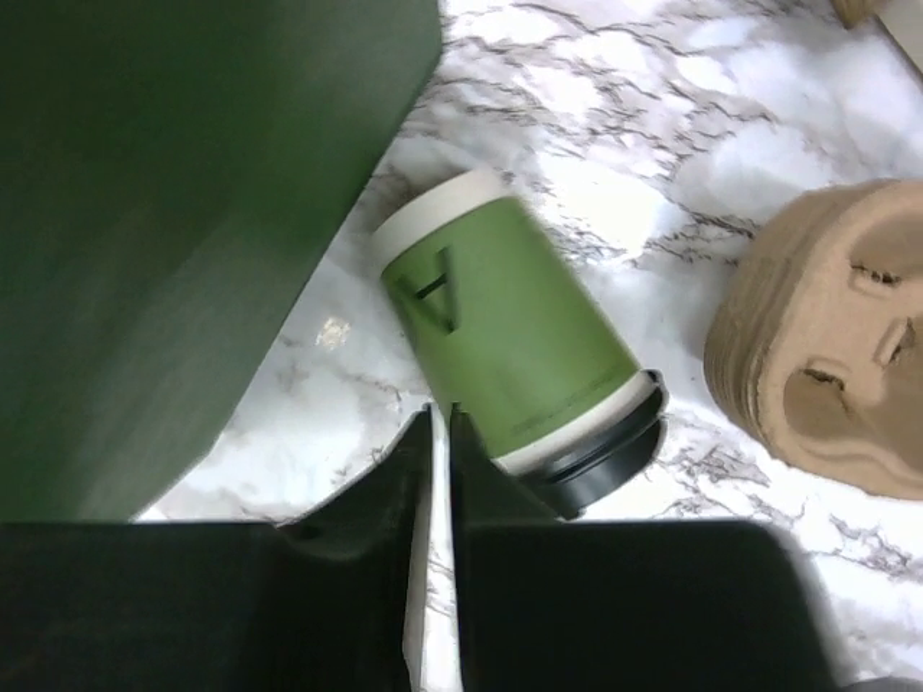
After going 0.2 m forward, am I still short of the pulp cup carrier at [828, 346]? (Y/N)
N.
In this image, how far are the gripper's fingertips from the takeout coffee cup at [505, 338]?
Approx. 0.062 m.
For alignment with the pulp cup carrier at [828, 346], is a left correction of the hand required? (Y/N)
N.
